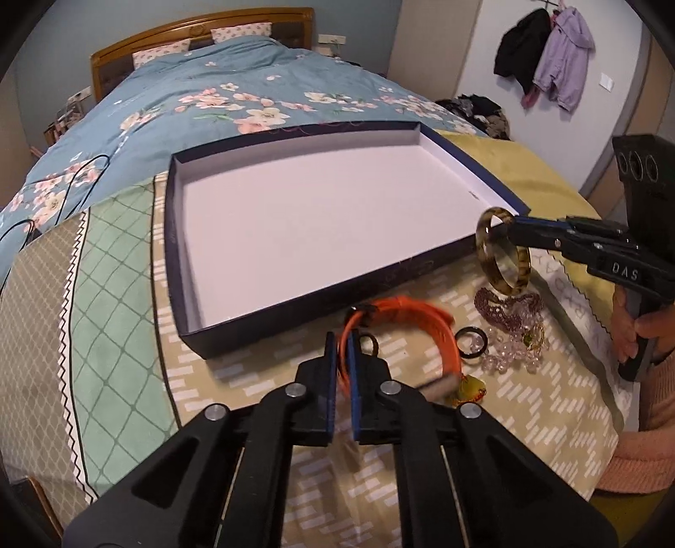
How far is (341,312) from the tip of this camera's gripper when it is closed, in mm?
22

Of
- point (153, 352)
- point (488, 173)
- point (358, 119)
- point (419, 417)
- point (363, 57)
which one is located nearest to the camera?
point (419, 417)

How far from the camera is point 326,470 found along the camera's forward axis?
0.315ft

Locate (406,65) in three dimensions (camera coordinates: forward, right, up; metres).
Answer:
(1.778, 0.607, 1.901)

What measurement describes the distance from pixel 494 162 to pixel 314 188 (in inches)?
11.81

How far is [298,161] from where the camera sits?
0.781 ft

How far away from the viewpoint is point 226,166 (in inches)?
8.56

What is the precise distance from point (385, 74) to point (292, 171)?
8.833ft

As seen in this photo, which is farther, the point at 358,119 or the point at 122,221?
the point at 358,119

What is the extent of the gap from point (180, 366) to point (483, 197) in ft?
1.020

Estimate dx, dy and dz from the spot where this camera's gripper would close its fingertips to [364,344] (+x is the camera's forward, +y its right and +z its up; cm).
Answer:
(0.9, 1.3, -0.5)

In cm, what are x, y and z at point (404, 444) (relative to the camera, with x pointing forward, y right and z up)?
(5.5, 1.7, -4.4)

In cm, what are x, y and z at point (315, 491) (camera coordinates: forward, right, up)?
(8.8, -1.2, -10.2)

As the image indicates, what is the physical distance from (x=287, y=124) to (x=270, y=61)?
1.199m

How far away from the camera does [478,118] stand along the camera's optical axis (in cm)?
124.3

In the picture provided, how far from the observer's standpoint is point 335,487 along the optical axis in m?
0.090

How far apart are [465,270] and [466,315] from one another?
0.134ft

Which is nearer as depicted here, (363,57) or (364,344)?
(364,344)

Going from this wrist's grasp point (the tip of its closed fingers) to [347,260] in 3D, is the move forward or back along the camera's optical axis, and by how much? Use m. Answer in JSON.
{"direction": "forward", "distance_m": 0.042}

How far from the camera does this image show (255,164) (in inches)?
9.00

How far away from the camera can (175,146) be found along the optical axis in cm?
34.1

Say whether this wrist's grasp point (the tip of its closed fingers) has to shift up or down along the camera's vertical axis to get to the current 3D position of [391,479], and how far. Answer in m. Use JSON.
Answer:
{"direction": "down", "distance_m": 0.066}

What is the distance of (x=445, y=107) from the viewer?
1397mm

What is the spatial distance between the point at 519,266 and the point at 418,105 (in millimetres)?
831

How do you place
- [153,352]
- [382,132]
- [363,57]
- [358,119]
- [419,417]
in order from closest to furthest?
[419,417], [153,352], [382,132], [358,119], [363,57]

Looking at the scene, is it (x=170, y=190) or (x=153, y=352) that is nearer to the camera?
(x=153, y=352)

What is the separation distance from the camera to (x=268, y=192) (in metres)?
0.204
